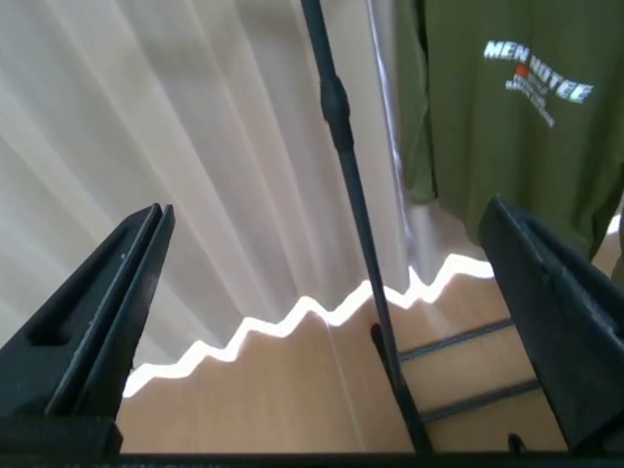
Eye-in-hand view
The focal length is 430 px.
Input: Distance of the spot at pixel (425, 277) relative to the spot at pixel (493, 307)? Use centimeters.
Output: 19.4 centimetres
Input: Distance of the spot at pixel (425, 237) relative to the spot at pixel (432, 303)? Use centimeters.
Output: 23.7 centimetres
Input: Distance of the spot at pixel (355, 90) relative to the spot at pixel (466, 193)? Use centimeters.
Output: 33.4 centimetres
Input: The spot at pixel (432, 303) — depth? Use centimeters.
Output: 121.2 centimetres
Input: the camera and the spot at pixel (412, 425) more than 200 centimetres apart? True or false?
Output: false
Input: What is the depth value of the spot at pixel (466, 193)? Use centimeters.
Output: 90.7 centimetres
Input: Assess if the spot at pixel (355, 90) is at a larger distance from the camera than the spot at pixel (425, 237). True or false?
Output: false
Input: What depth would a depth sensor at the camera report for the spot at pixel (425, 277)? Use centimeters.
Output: 119.7 centimetres
